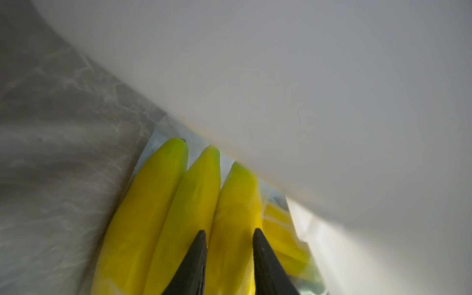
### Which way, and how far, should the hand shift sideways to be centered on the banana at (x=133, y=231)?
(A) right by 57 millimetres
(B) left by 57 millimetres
(B) left by 57 millimetres

